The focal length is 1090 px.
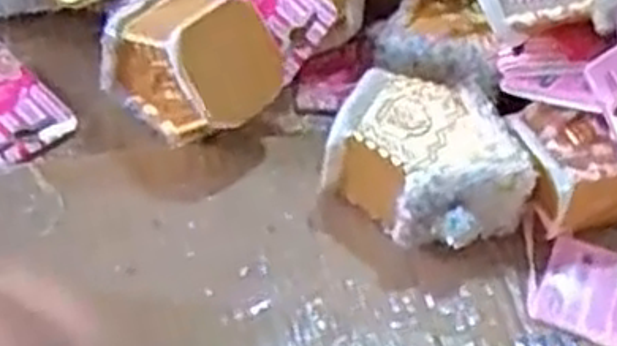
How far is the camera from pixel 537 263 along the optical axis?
1.540 feet

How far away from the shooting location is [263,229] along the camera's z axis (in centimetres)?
47.6

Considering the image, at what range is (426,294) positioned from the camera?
461mm

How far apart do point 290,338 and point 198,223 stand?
72 millimetres

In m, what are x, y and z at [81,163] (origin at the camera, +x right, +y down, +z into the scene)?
(-0.101, -0.004, 0.498)

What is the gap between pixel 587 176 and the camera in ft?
1.494

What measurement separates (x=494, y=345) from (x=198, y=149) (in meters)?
0.160

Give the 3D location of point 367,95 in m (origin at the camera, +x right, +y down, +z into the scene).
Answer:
(0.026, -0.033, 0.469)

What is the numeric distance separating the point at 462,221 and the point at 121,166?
0.517 ft

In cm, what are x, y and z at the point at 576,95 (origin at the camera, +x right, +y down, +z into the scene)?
(11.6, -3.3, 46.3)

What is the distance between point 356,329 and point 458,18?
15.8cm

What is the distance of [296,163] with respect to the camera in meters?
0.492

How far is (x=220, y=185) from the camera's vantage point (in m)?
0.489

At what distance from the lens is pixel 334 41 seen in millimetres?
529

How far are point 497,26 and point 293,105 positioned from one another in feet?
0.358

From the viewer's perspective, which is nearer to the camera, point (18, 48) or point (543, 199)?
point (543, 199)

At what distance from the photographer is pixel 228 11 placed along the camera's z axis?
469 mm

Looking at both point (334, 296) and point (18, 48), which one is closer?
point (334, 296)

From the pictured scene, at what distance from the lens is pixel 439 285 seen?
465 millimetres

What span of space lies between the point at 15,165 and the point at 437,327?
20.0cm

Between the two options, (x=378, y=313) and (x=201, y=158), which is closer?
(x=378, y=313)
